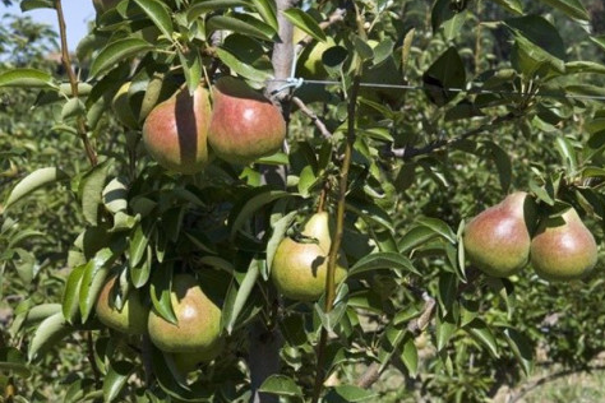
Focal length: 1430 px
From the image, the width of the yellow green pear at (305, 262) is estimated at 0.07 m.
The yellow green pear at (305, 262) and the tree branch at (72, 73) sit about 0.33 m from each other.
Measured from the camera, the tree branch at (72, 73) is 1.49 m away.
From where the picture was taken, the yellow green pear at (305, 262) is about 1.40 m away.
